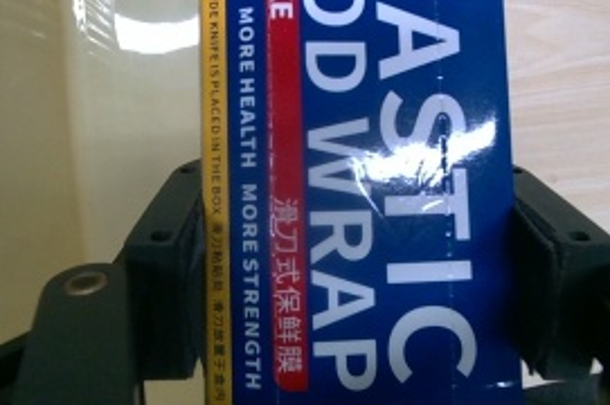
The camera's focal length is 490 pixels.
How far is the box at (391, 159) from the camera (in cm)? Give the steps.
Physical size ≈ 5.3 cm
Edge pixels: (203, 163), (509, 158)
Size in the image = √((509 - 203)² + (163 - 158)²) = 306 px
Distance = focal length × physical size / size in the image = 490 × 5.3 / 306 = 8.5 cm
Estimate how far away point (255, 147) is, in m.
0.083
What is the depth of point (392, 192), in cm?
8.3
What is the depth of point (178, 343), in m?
0.074
